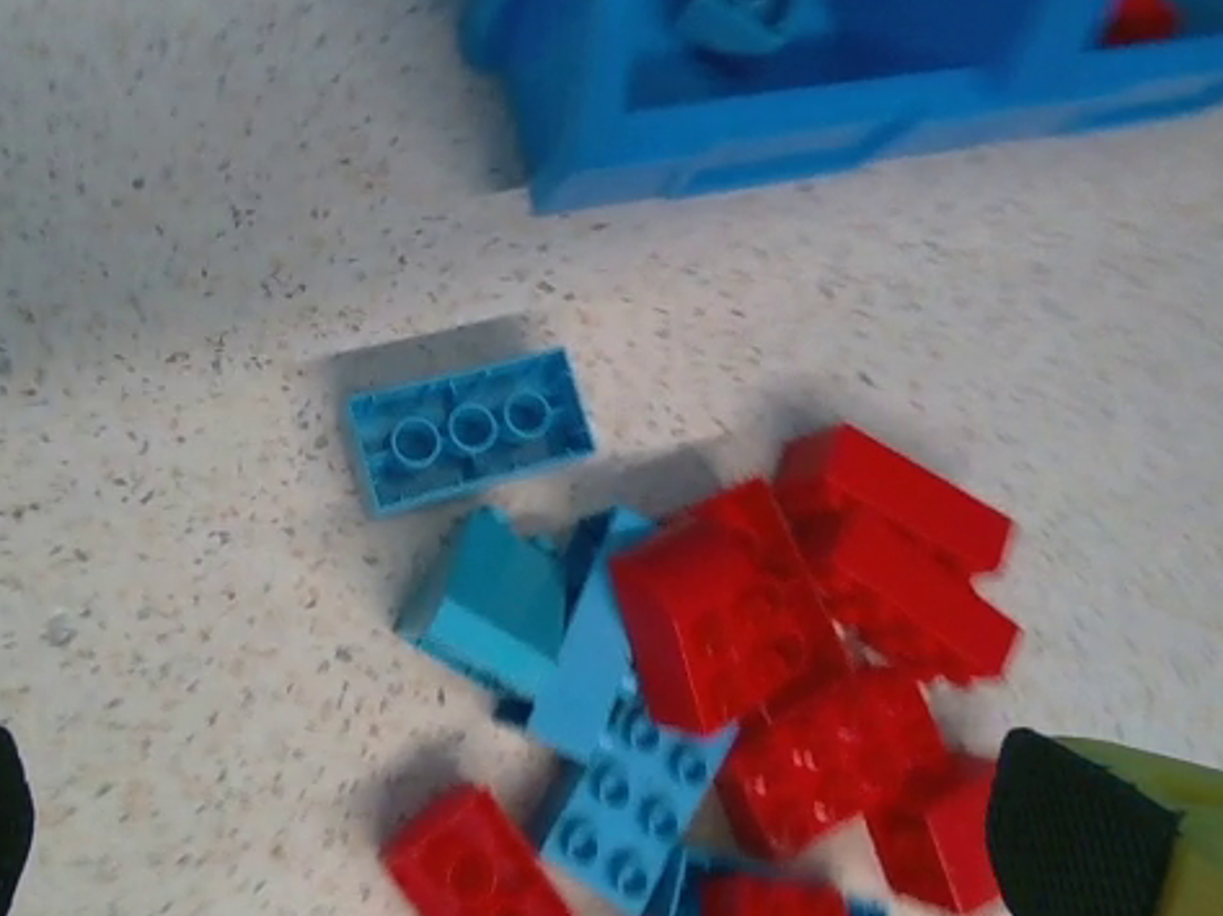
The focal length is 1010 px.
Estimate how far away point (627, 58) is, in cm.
23.8
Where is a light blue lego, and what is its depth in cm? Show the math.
Position in the image: (433, 441)
Edges: (354, 459), (583, 404)
Apparent size = √((583 - 354)² + (459 - 404)²) = 236 px
Real size ≈ 6.5 cm
Distance from the camera = focal length × real size / apparent size = 1010 × 6.5 / 236 = 27.8 cm
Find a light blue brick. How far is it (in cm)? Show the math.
Position in the image: (611, 818)
Edges: (581, 880), (659, 727)
Apparent size = √((659 - 581)² + (880 - 727)²) = 172 px
Real size ≈ 4.3 cm
Distance from the camera = focal length × real size / apparent size = 1010 × 4.3 / 172 = 25.2 cm
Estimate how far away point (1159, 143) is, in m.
0.388
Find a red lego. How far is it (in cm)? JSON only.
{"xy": [469, 870], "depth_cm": 24.7}
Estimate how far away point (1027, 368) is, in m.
0.349
